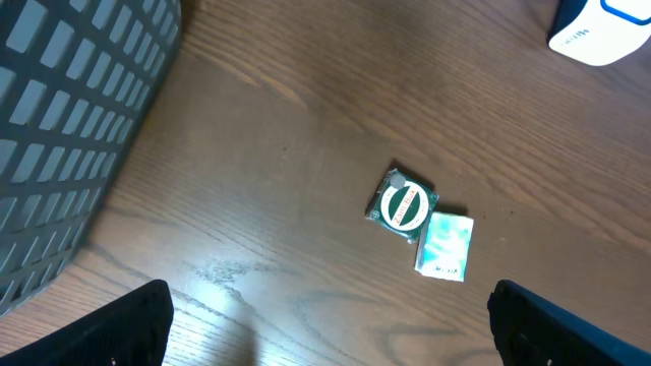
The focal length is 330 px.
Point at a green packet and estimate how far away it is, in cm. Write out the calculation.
Location: (401, 206)
Edge pixels: (378, 191), (426, 219)
Size in pixels = √((426 − 378)² + (219 − 191)²) = 56 px
True size ≈ 6.5 cm
Depth = focal length × true size ÷ size in pixels = 330 × 6.5 ÷ 56 = 38.3 cm
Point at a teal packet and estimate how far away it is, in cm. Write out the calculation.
Location: (441, 257)
Edge pixels: (438, 278), (449, 215)
Size in pixels = √((449 − 438)² + (278 − 215)²) = 64 px
True size ≈ 7.3 cm
Depth = focal length × true size ÷ size in pixels = 330 × 7.3 ÷ 64 = 37.6 cm
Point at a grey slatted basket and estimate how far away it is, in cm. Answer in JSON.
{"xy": [89, 50], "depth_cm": 21.0}
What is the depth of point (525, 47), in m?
0.423
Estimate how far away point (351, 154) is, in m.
0.395
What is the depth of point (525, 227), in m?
0.421
